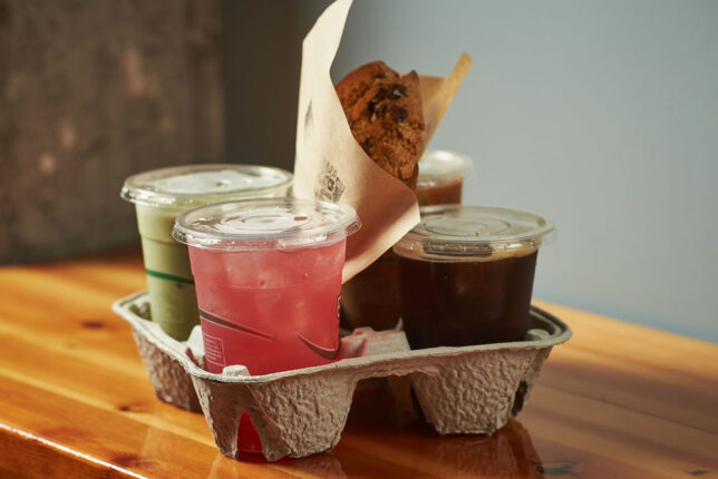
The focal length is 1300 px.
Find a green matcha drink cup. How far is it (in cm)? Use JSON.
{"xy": [161, 222], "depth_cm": 77.3}
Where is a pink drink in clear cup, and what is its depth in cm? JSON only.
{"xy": [267, 283], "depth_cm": 67.6}
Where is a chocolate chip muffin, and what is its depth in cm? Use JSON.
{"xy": [386, 117], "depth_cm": 72.6}
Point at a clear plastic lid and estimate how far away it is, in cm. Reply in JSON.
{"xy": [265, 225], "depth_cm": 69.9}
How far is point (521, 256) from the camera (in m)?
0.72
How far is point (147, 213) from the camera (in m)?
0.78
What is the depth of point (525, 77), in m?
1.01
